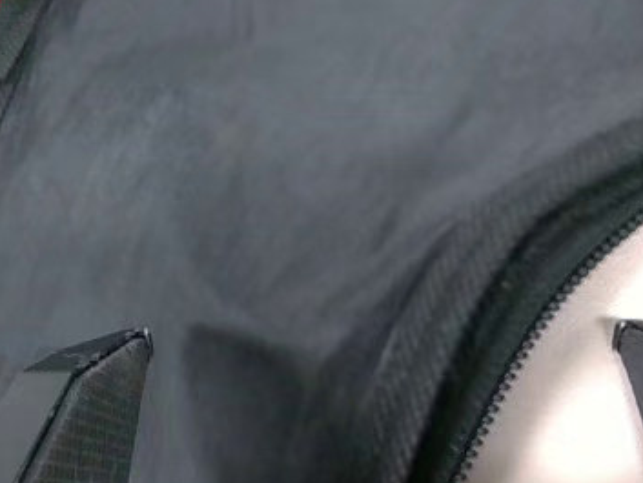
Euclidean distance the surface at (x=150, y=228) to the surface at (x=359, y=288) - 4.4 cm
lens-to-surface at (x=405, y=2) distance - 13.3 cm
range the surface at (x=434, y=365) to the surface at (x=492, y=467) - 2.0 cm
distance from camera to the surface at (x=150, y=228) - 13.1 cm
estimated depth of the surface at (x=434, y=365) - 9.4 cm
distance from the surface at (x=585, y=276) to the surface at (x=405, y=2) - 6.1 cm
